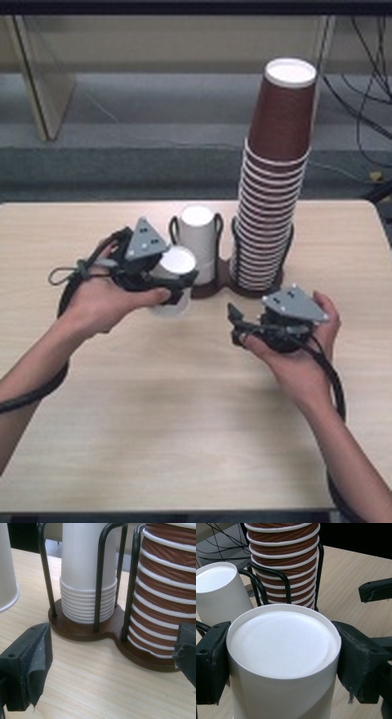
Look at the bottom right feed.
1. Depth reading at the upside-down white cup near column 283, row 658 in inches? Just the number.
3.2
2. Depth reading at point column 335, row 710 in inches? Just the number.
8.8
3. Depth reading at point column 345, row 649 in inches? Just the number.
3.5
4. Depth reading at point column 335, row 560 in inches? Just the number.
17.5
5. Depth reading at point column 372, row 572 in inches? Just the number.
15.9
